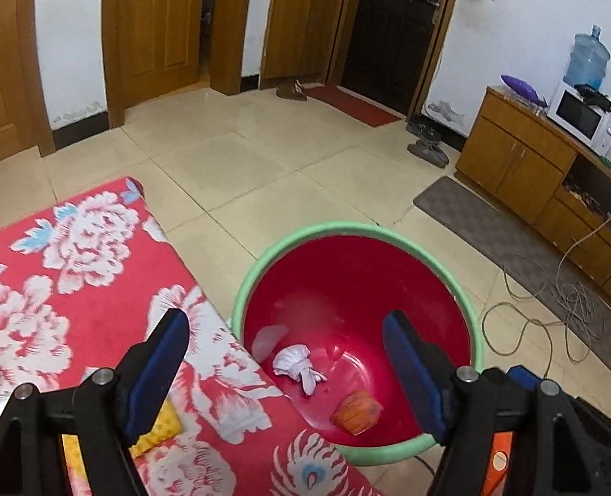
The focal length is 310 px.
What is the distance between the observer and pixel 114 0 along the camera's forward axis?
94.3 cm

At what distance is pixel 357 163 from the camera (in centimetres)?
155.5

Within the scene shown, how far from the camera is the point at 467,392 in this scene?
6.9 centimetres

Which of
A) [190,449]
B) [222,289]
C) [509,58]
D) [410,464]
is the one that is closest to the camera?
[190,449]

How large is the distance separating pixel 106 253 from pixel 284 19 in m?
2.26

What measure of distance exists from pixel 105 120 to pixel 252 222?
45.31 inches

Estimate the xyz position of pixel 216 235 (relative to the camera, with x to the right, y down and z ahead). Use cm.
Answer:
(-30.7, -4.0, 103.9)

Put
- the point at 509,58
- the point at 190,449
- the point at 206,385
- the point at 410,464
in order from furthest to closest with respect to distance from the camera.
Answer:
1. the point at 509,58
2. the point at 410,464
3. the point at 206,385
4. the point at 190,449

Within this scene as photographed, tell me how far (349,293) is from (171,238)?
786mm

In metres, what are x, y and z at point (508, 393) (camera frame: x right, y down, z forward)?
(0.060, 0.043, 0.069)

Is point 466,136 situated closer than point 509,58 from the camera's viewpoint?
No

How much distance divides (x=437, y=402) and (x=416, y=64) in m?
2.57

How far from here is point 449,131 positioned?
2021mm

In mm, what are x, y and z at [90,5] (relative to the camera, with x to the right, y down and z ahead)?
(-1030, -1170, 863)

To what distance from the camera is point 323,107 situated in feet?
6.78

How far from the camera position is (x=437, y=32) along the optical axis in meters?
1.66

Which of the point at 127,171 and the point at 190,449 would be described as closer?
the point at 190,449

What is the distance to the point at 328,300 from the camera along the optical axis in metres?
0.42

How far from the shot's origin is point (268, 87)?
218.3 centimetres

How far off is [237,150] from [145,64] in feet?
3.34

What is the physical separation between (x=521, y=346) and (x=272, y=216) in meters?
1.08

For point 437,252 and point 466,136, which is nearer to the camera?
point 437,252

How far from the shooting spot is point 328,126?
6.002ft
